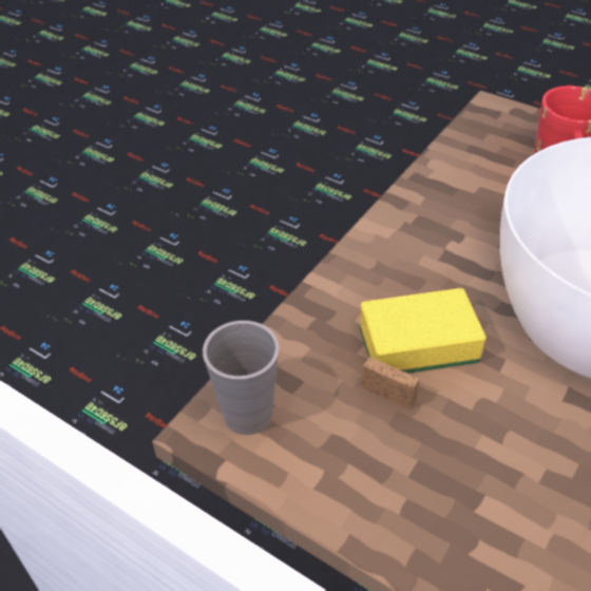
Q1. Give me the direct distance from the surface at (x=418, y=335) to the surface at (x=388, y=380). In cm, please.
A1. approx. 5.8 cm

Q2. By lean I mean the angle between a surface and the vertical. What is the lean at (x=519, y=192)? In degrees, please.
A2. approx. 6°

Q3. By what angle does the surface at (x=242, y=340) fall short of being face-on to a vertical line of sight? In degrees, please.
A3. approx. 84°

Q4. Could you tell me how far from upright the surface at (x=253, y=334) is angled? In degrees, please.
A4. approx. 6°

